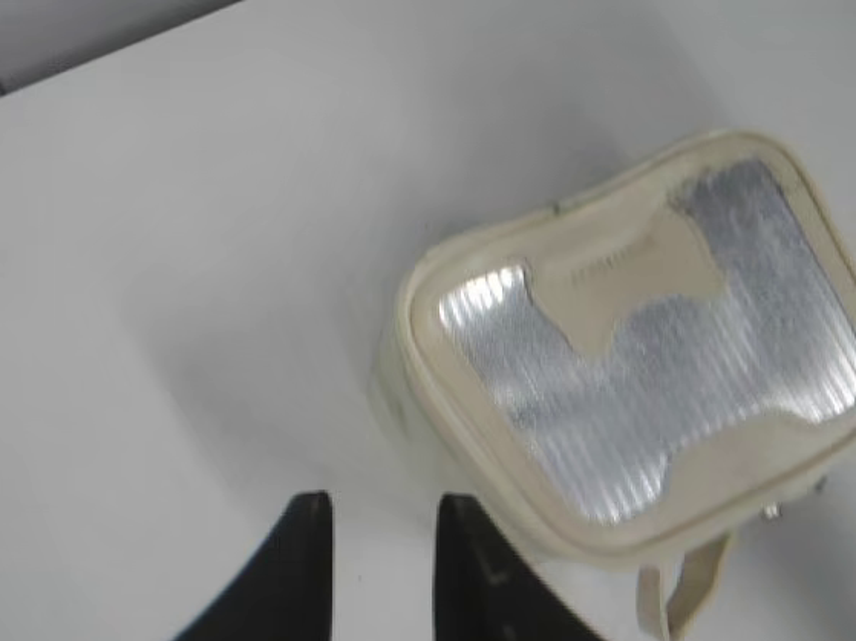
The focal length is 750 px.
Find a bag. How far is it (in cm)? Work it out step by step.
Pixel: (627, 335)
Endpoints: (510, 222), (810, 489)
Size in the image = √((810 - 510)² + (489 - 222)²) = 402 px
Real size ≈ 14.7 cm
Depth = focal length × real size / size in the image = 750 × 14.7 / 402 = 27.4 cm
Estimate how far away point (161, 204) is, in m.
0.438
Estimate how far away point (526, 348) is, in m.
0.282
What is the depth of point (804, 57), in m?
0.499
